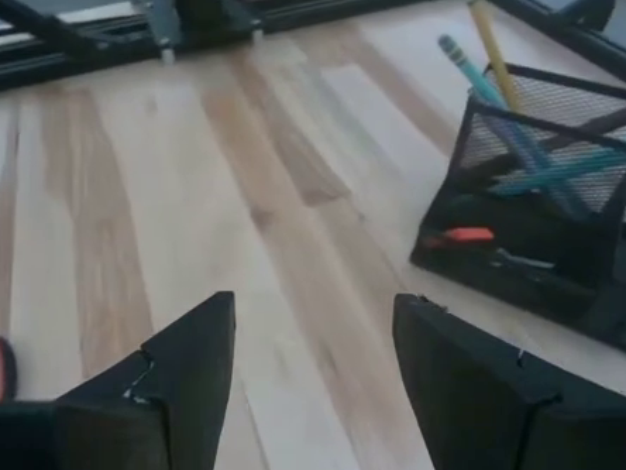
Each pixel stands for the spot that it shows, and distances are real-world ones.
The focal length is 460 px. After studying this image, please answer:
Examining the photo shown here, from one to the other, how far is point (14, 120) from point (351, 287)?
0.38m

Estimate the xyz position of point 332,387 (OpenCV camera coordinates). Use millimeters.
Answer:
(10, 87, 263)

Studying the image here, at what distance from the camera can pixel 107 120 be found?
1.412 feet

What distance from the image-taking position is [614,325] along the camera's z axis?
0.29 metres

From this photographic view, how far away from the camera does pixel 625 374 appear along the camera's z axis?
0.28 m

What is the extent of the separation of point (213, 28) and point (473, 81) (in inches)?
12.90

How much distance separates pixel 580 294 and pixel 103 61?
49.9 centimetres

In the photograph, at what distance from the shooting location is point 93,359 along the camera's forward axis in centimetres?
26.8

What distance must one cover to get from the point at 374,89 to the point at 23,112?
1.182ft

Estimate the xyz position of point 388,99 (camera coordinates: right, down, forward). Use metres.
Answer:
(0.073, -0.133, 0.456)

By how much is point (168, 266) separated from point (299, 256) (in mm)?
93

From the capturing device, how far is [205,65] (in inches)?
19.67

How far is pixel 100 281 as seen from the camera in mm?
306

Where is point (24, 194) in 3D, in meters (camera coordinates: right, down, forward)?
(-0.242, -0.034, 0.361)

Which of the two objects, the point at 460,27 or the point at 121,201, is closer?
the point at 121,201

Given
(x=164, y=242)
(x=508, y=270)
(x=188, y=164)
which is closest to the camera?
(x=508, y=270)

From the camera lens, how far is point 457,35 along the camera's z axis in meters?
0.54

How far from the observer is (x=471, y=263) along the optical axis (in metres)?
0.29

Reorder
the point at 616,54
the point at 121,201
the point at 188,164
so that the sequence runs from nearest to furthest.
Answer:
the point at 121,201, the point at 188,164, the point at 616,54

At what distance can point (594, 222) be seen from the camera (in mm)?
284

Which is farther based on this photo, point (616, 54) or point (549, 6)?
point (549, 6)

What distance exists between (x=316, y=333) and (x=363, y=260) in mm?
67

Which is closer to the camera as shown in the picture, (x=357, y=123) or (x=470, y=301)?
(x=470, y=301)
